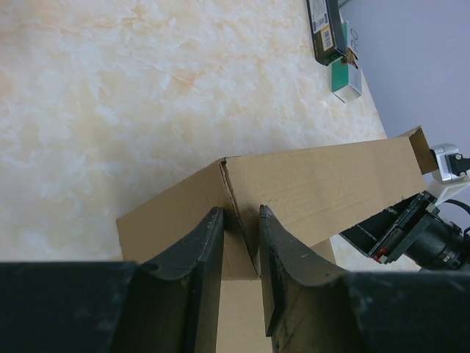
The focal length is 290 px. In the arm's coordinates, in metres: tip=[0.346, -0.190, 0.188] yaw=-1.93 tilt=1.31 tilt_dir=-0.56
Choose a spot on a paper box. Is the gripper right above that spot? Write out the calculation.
Paper box: at (316, 184)
Going straight down, the gripper lands at: (240, 213)
Error right in the picture: about 0.056 m
Error up in the picture: about 0.026 m
Picture right, in the arm's axes = (cos(yaw), sin(yaw)) = (cos(-1.93), sin(-1.93)) = (-0.352, -0.936)
Picture up, in the arm's axes = (-sin(yaw), cos(yaw)) = (0.936, -0.352)
Move = error right * picture right + error up * picture up = 0.056 * (-0.352, -0.936) + 0.026 * (0.936, -0.352) = (0.005, -0.062) m
New position = tip + move = (0.346, -0.190) + (0.005, -0.062) = (0.351, -0.252) m
Distance to move = sqrt(0.005^2 + (-0.062)^2) = 0.062 m
Lined up (within 0.02 m)? 0.062 >= 0.02, so no
